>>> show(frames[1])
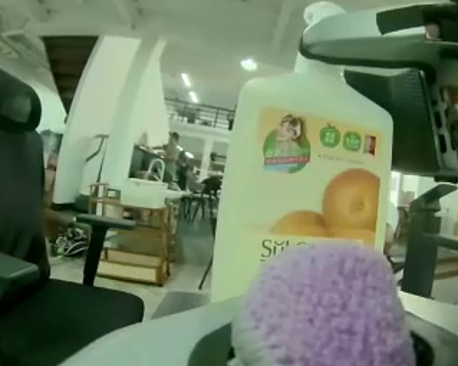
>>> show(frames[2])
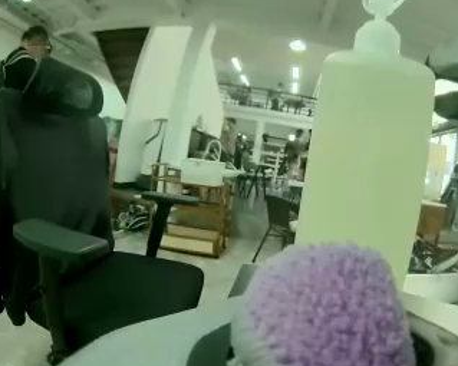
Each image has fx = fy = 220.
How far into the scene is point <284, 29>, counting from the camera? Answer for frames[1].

~2.16 m

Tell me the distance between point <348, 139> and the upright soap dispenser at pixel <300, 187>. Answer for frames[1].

~0.03 m

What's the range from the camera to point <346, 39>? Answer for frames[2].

~2.22 m

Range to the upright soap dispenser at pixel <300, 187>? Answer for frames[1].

~0.10 m

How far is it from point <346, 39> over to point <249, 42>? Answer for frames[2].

~2.37 m

